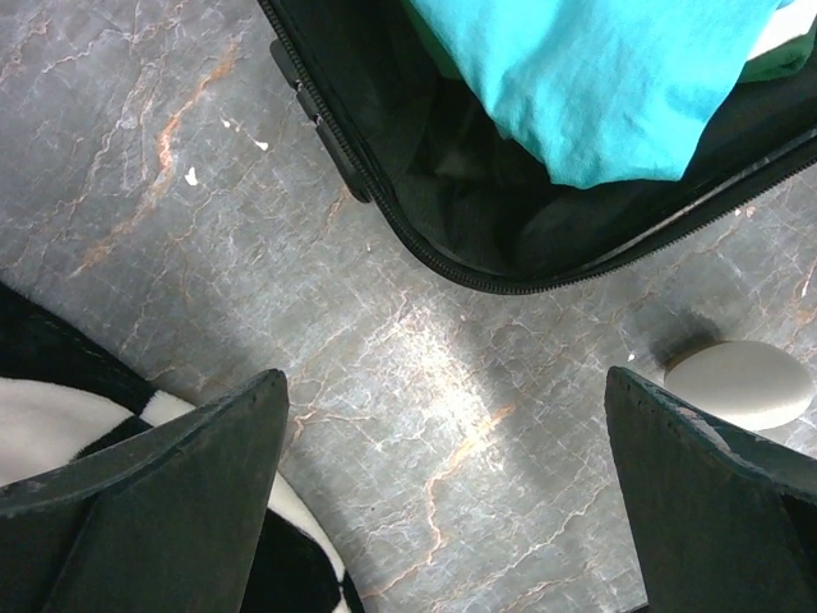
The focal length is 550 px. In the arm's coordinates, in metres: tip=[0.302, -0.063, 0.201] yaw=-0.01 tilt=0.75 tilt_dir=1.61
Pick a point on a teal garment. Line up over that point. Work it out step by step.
Teal garment: pixel (601, 77)
Spot straight below the gripper: (460, 297)
Offset right in the picture: about 0.056 m
Offset up in the picture: about 0.096 m
Picture right, in the arm's axes = (cos(yaw), sin(yaw)) = (cos(-0.01), sin(-0.01)) = (1.000, -0.010)
Picture up, in the arm's axes = (-sin(yaw), cos(yaw)) = (0.010, 1.000)
Move = offset right * picture right + offset up * picture up = 0.056 * (1.000, -0.010) + 0.096 * (0.010, 1.000) = (0.057, 0.095) m
New position = tip + move = (0.302, -0.063) + (0.057, 0.095) = (0.359, 0.032) m
Length of the move = sqrt(0.057^2 + 0.095^2) = 0.111 m
Lined up to begin with (within 0.02 m)? 0.111 >= 0.02, so no
